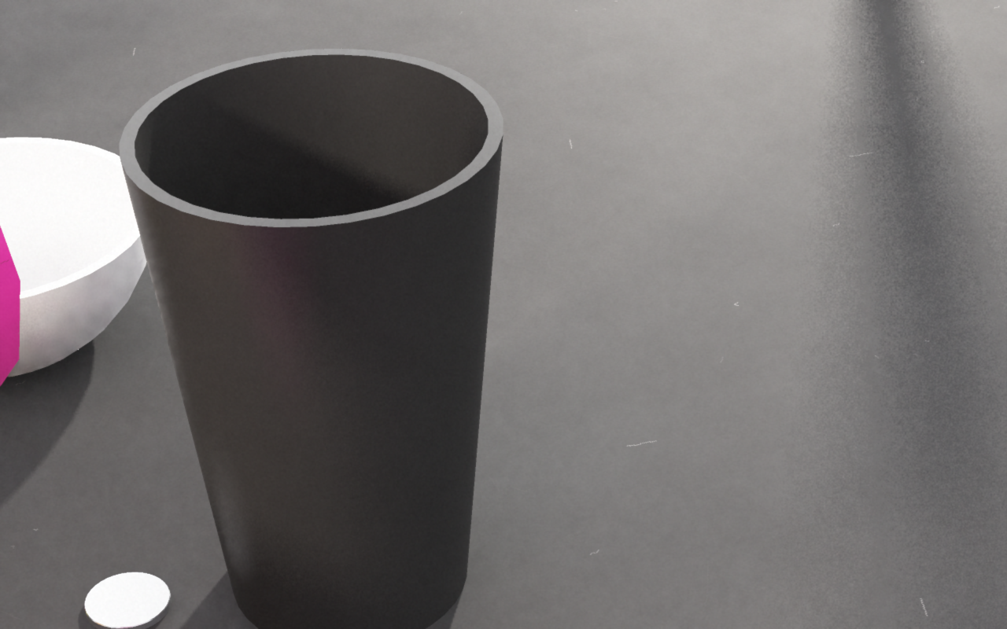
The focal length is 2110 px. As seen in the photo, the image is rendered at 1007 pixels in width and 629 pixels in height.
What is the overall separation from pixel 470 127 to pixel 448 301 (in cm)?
4.3

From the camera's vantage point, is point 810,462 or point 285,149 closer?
point 285,149

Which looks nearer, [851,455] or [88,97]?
[851,455]

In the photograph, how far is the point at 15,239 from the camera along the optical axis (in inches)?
23.18

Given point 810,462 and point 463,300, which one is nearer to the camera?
point 463,300

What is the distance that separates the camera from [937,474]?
50.5cm

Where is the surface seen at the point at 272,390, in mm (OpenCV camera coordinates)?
(-45, 15, 413)

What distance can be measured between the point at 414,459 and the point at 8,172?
0.685ft

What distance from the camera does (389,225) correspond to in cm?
39.2

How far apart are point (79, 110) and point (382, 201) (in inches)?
9.83

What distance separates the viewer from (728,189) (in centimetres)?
62.6

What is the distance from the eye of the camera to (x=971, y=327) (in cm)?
55.9

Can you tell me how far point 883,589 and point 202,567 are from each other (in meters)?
0.15

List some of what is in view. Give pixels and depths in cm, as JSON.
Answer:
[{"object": "cup", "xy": [326, 319], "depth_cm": 40.1}]

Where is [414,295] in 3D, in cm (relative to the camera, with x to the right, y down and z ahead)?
(-1.7, -0.4, 40.5)

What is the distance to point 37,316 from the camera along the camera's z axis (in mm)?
519

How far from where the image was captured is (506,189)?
0.63 m

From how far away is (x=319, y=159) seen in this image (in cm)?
46.0
